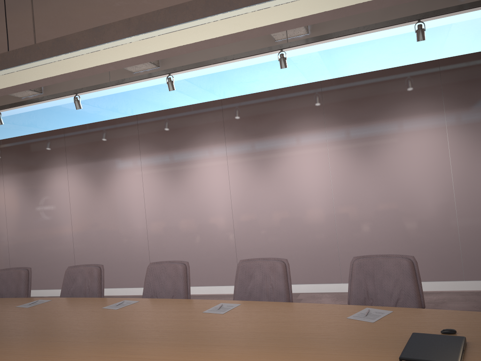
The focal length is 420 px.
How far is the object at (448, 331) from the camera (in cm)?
200.2
